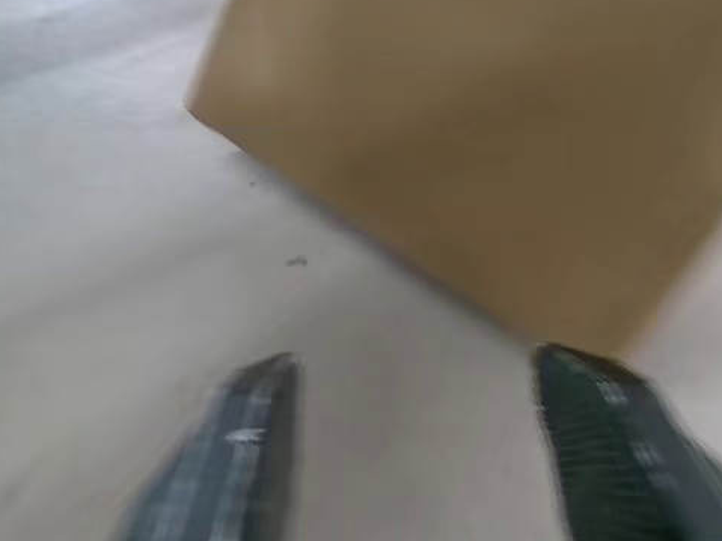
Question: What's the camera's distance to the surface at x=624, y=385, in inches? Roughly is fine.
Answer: 3 in

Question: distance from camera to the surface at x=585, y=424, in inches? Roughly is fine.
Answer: 3 in

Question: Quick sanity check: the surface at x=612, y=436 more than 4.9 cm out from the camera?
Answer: yes

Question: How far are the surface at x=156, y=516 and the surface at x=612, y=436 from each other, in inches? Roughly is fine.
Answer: 2 in

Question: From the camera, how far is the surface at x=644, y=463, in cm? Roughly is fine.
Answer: 7 cm

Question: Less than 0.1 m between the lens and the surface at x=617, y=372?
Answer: yes

